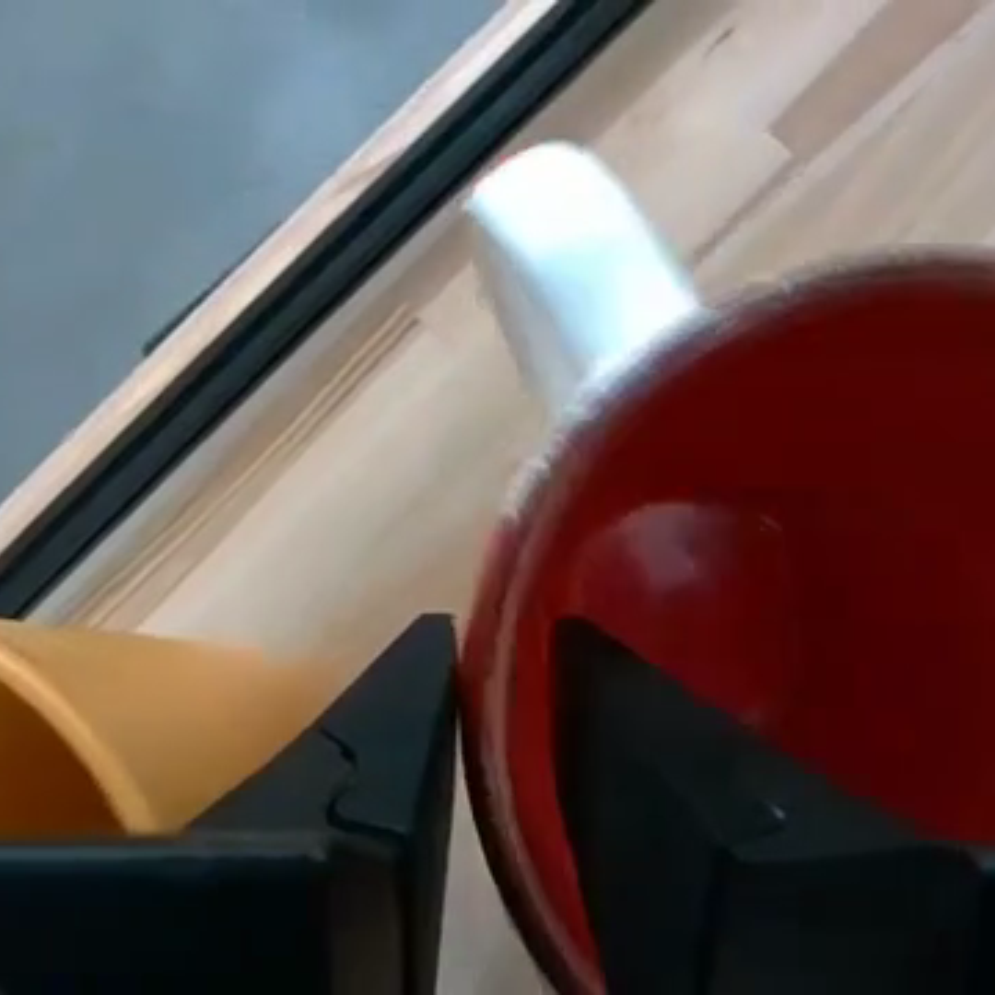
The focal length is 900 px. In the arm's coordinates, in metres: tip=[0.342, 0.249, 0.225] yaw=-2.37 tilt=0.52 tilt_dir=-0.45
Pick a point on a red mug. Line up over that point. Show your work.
Red mug: pixel (916, 485)
Spot straight below the gripper: (516, 660)
Offset right in the picture ≈ 0.060 m
Offset up in the picture ≈ 0.026 m
Picture right, in the arm's axes = (cos(yaw), sin(yaw)) = (cos(-2.37), sin(-2.37)) = (-0.717, -0.697)
Picture up, in the arm's axes = (-sin(yaw), cos(yaw)) = (0.697, -0.717)
Move = offset right · picture right + offset up · picture up = 0.060 · (-0.717, -0.697) + 0.026 · (0.697, -0.717) = (-0.025, -0.060) m
Target = tip + move = (0.342, 0.249) + (-0.025, -0.060) = (0.317, 0.189) m
Length of the move = √((-0.025)² + (-0.060)²) = 0.065 m
Lined up before the move (within 0.02 m)? 0.065 ≥ 0.02, so no
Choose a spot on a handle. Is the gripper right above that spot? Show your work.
Handle: pixel (590, 291)
Spot straight below the gripper: (516, 660)
Offset right in the picture ≈ 0.011 m
Offset up in the picture ≈ 0.057 m
Picture right, in the arm's axes = (cos(yaw), sin(yaw)) = (cos(-2.37), sin(-2.37)) = (-0.717, -0.697)
Picture up, in the arm's axes = (-sin(yaw), cos(yaw)) = (0.697, -0.717)
Move = offset right · picture right + offset up · picture up = 0.011 · (-0.717, -0.697) + 0.057 · (0.697, -0.717) = (0.032, -0.049) m
Target = tip + move = (0.342, 0.249) + (0.032, -0.049) = (0.374, 0.200) m
Length of the move = √(0.032² + (-0.049)²) = 0.059 m
Lined up (within 0.02 m)? 0.059 ≥ 0.02, so no
